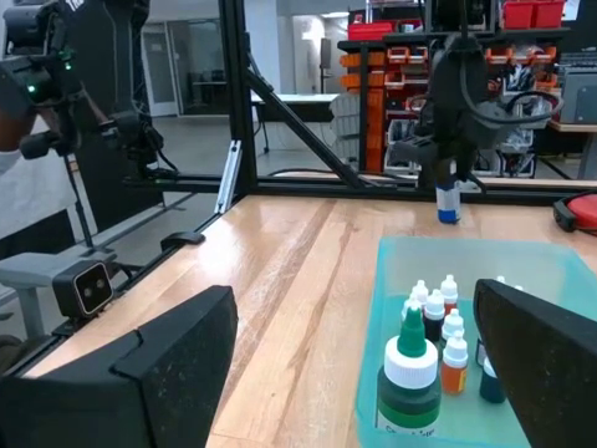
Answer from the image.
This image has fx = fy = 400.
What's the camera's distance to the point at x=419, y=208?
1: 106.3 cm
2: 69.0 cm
2

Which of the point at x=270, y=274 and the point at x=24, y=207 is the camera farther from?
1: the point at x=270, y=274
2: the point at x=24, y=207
2

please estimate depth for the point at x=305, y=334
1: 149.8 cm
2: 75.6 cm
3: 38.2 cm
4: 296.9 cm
3

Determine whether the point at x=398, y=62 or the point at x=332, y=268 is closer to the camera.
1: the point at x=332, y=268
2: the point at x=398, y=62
1

